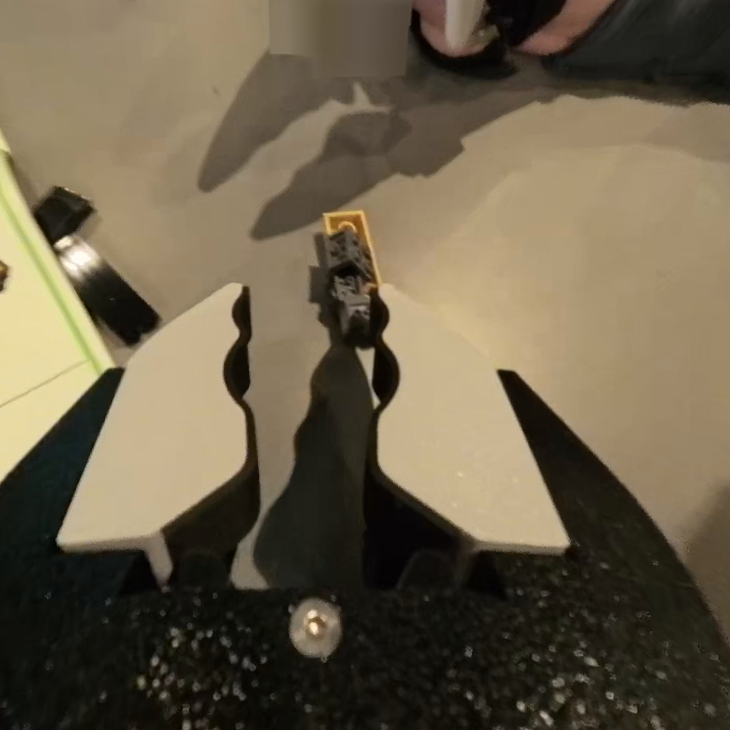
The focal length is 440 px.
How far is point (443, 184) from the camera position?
195mm

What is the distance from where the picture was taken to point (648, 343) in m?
0.186

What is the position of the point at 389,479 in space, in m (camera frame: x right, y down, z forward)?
(0.003, 0.018, 0.074)

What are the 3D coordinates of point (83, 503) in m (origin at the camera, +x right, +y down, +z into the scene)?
(-0.043, 0.020, 0.064)

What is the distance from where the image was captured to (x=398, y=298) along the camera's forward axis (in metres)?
0.119

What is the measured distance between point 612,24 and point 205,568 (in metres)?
0.252

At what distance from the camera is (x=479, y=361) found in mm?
100

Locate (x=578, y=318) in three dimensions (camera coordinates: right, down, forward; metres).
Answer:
(0.082, -0.020, 0.185)

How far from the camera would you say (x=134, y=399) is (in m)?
0.081

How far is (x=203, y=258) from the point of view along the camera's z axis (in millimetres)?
169

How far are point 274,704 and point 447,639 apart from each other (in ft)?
0.064

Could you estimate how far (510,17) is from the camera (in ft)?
0.497

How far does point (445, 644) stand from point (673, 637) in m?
0.029

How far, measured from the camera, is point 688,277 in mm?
198

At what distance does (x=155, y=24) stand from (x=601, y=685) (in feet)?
0.945

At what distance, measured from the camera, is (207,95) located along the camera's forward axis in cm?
19.2

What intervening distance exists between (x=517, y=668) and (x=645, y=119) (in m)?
0.256

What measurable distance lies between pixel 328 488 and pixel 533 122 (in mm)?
192
